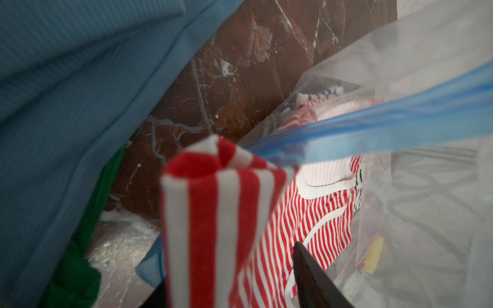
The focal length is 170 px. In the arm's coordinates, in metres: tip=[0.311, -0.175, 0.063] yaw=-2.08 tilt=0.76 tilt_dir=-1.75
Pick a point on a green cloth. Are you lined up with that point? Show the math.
Green cloth: pixel (72, 288)
Going straight down, the gripper lands at: (201, 210)
Offset right in the image ≈ -0.069 m
Offset up in the image ≈ 0.001 m
Image right, in the arm's axes = (cos(yaw), sin(yaw)) = (cos(-2.08), sin(-2.08)) = (-0.487, -0.873)
Image up, in the arm's axes = (-sin(yaw), cos(yaw)) = (0.873, -0.487)
Move = offset right · image right + offset up · image up = -0.069 · (-0.487, -0.873) + 0.001 · (0.873, -0.487) = (0.034, 0.060) m
Goal = tip + move = (0.311, -0.175) + (0.034, 0.060) = (0.345, -0.115) m
Distance to move = √(0.034² + 0.060²) = 0.069 m
Lined up (within 0.02 m)? 0.069 ≥ 0.02, so no
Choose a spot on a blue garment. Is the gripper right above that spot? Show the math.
Blue garment: pixel (93, 59)
Going straight down, the gripper lands at: (201, 210)
Offset right in the image ≈ -0.049 m
Offset up in the image ≈ 0.087 m
Image right, in the arm's axes = (cos(yaw), sin(yaw)) = (cos(-2.08), sin(-2.08)) = (-0.487, -0.873)
Image up, in the arm's axes = (-sin(yaw), cos(yaw)) = (0.873, -0.487)
Move = offset right · image right + offset up · image up = -0.049 · (-0.487, -0.873) + 0.087 · (0.873, -0.487) = (0.100, 0.000) m
Goal = tip + move = (0.311, -0.175) + (0.100, 0.000) = (0.411, -0.175) m
Distance to move = √(0.100² + 0.000²) = 0.100 m
Lined up (within 0.02 m)? 0.100 ≥ 0.02, so no
